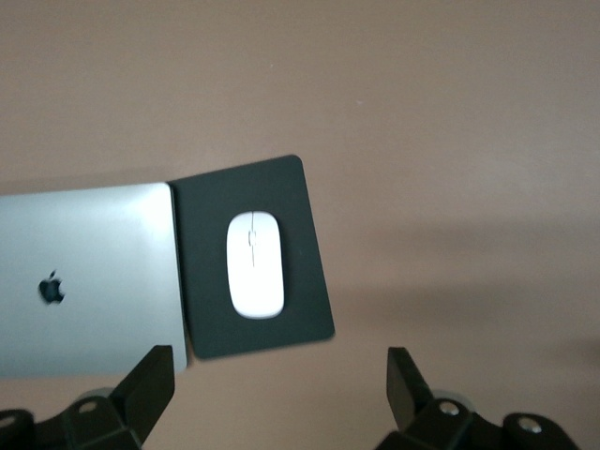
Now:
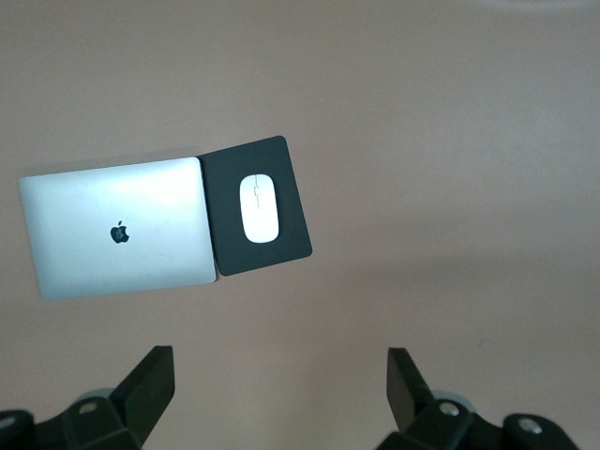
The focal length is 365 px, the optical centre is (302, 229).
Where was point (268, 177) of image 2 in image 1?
[271, 217]
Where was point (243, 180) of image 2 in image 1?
[233, 220]
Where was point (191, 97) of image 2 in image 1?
[165, 94]
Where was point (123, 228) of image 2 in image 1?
[56, 283]
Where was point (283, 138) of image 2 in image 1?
[298, 158]
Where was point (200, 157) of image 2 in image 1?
[172, 182]
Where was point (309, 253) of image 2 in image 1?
[330, 334]
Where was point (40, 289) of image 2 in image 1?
out of view
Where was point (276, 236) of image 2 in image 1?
[279, 308]
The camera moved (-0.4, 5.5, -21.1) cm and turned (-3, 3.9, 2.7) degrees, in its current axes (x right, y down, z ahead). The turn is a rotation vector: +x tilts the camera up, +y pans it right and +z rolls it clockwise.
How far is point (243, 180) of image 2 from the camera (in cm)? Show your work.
Same point in image 1: (233, 220)
Lens distortion: small
Without the rotation = (233, 220) rotated by (3, -3.9, -2.7) degrees = (206, 204)
Disparity in x = 206 - 243 = -37 px
Pixels from centre = 206 - 302 = -96 px
Depth = (focal length * move right - pixels from centre * move ahead) / disparity = (365 * (-0.4) - (-96) * (-21.1)) / (-37) = (-146 - 2025.6) / (-37) = -2171.6 / (-37) = 58.7 cm
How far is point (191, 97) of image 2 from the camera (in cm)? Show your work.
Same point in image 1: (165, 94)
Lens distortion: small
Without the rotation = (165, 94) rotated by (3, -3.9, -2.7) degrees = (126, 75)
Disparity in x = 126 - 191 = -65 px
Pixels from centre = 126 - 302 = -176 px
Depth = (focal length * move right - pixels from centre * move ahead) / disparity = (365 * (-0.4) - (-176) * (-21.1)) / (-65) = (-146 - 3713.6) / (-65) = -3859.6 / (-65) = 59.4 cm
